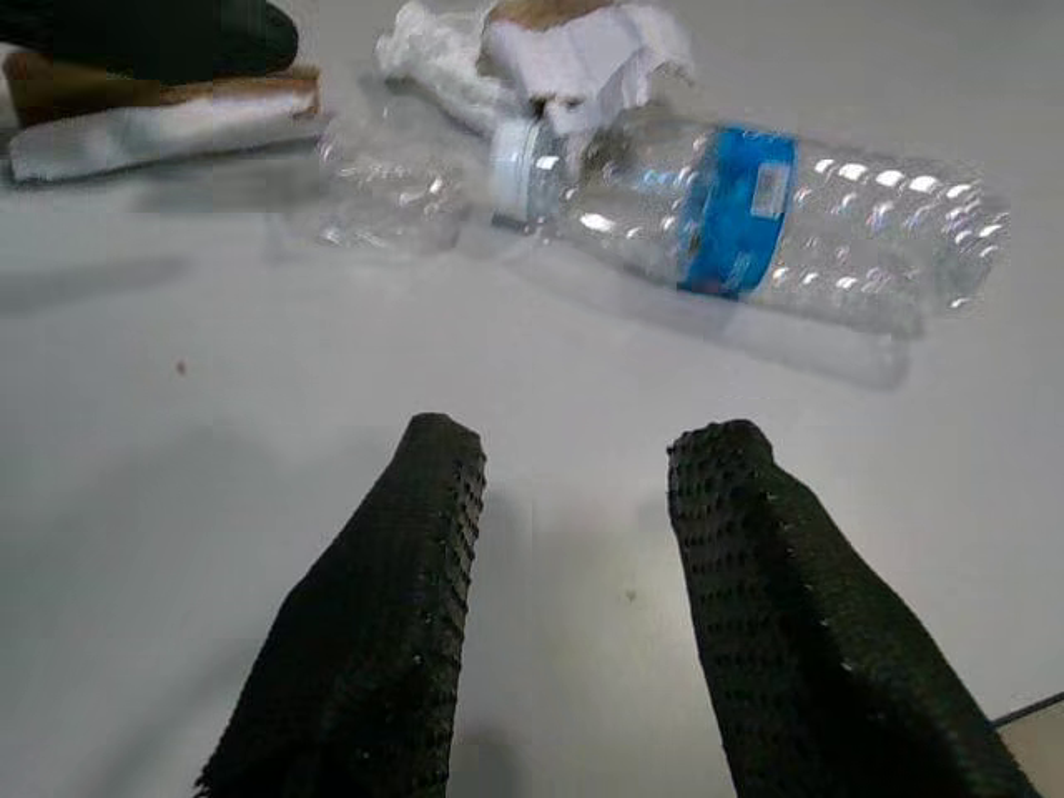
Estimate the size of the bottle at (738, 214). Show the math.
Physical size ≈ 15.3 cm
Opposite edges: (491, 165), (992, 265)
Size in the image = √((992 − 491)² + (265 − 165)²) = 511 px
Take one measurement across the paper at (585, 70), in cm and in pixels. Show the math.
Physical size ≈ 7.2 cm
Opposite edges: (514, 81), (692, 56)
Size in the image = √((692 − 514)² + (81 − 56)²) = 180 px
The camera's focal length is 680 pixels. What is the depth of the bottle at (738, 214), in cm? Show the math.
Distance from the camera = focal length × physical size ÷ size in the image = 680 × 15.3 ÷ 511 = 20.4 cm
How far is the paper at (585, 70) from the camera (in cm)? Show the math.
Distance from the camera = focal length × physical size ÷ size in the image = 680 × 7.2 ÷ 180 = 27.2 cm
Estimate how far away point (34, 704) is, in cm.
12.0
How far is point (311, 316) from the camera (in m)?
0.193
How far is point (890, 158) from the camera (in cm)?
20.9
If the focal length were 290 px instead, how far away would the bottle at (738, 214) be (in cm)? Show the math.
Distance from the camera = focal length × physical size ÷ size in the image = 290 × 15.3 ÷ 511 = 8.7 cm
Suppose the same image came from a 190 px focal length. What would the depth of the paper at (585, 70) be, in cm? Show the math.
Distance from the camera = focal length × physical size ÷ size in the image = 190 × 7.2 ÷ 180 = 7.6 cm
